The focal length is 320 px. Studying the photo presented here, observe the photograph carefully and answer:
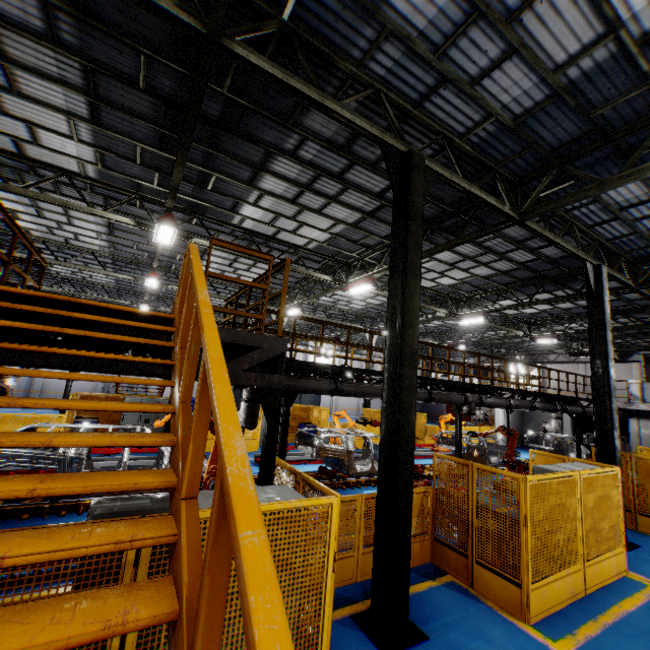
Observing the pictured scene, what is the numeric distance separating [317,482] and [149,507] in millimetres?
1948

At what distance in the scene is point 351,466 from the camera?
1159 centimetres

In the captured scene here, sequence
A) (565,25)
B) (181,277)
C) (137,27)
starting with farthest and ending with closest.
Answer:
(137,27)
(565,25)
(181,277)

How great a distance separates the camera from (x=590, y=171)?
7895 millimetres

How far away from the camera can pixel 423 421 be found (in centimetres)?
2280

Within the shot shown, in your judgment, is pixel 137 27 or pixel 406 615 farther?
pixel 137 27

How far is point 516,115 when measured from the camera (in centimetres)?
655

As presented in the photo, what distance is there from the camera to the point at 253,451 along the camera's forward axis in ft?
53.2

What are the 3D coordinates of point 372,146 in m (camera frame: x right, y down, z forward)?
(1.13, -4.25, 7.75)

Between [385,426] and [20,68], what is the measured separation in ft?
32.2

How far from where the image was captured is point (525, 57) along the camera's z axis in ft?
17.9

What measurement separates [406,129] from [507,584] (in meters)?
9.04

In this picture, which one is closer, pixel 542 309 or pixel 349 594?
pixel 349 594

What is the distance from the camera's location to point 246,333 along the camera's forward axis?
16.2ft

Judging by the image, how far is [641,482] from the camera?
33.3ft

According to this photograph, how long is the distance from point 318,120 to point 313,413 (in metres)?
16.4

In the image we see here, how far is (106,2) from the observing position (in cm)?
520

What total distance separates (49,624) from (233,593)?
7.52 feet

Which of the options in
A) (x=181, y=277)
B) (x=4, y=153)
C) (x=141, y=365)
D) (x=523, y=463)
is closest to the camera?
(x=141, y=365)

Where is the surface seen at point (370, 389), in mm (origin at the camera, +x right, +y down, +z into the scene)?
(1436, 2049, 10328)

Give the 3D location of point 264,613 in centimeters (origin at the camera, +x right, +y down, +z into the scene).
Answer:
(-17, 80, 90)

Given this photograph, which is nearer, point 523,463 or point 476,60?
point 476,60

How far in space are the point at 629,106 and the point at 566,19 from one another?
2524mm
